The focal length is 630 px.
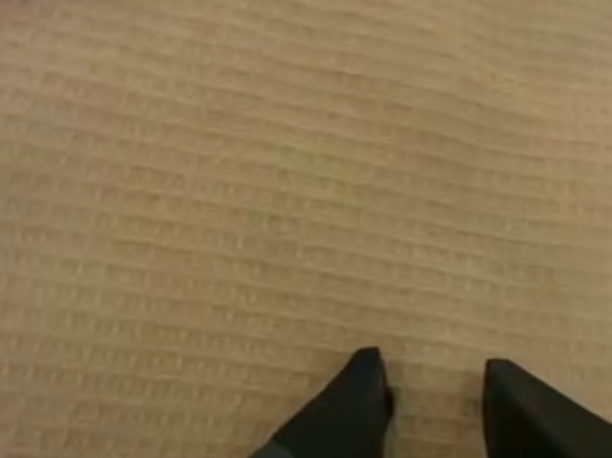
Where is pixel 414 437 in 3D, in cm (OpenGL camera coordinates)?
(1.8, -3.5, -10.1)

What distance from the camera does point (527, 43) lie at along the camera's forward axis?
13.2 cm

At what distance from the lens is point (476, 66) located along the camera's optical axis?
5.07 inches

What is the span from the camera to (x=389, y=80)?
4.94 inches

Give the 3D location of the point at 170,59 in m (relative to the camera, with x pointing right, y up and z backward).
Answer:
(-0.025, 0.032, -0.124)

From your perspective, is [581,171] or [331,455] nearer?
[331,455]

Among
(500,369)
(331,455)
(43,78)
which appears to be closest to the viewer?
(331,455)

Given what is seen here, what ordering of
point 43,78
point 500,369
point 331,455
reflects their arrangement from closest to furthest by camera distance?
point 331,455
point 500,369
point 43,78

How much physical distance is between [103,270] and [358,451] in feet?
0.200

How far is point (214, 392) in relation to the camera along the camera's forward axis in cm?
10.8

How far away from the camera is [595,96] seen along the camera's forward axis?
0.129 meters

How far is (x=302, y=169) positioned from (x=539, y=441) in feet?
0.222

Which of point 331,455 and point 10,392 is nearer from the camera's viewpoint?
point 331,455

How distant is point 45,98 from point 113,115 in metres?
0.012

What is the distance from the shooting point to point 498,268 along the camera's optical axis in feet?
0.366

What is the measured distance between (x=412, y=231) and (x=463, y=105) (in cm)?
2.9

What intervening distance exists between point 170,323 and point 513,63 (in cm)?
8.7

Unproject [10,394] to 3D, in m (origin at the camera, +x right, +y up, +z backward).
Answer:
(-0.048, -0.027, -0.106)

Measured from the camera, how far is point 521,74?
0.130 m

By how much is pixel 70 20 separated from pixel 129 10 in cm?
1.0

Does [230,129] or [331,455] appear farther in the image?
[230,129]

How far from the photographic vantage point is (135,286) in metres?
0.112

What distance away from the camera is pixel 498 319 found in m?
0.108
